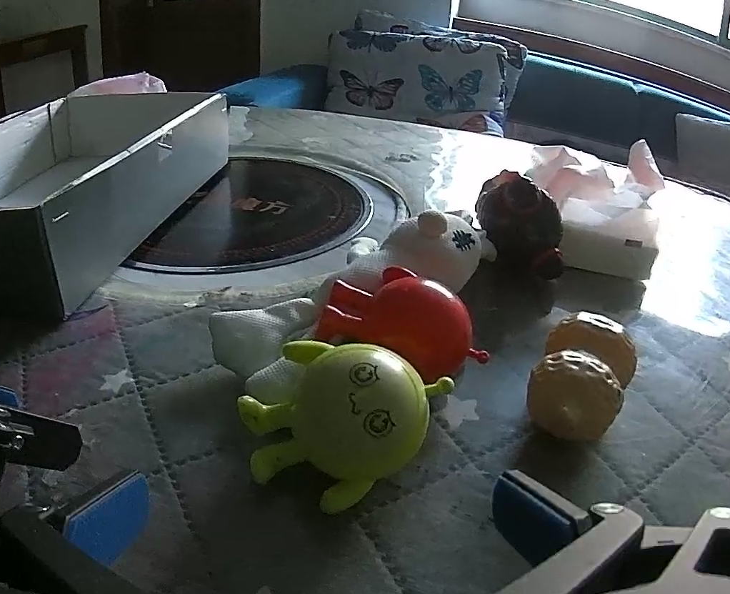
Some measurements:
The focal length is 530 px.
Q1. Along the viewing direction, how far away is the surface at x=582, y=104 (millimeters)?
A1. 1743 mm

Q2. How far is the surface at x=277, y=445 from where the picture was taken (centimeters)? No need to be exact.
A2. 19 cm

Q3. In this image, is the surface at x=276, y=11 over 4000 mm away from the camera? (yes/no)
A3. No

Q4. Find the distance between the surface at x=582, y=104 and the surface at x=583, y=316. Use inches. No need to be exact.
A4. 71 in

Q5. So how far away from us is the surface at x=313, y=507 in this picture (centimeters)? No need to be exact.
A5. 18 cm

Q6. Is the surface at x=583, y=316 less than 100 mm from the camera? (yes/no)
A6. No

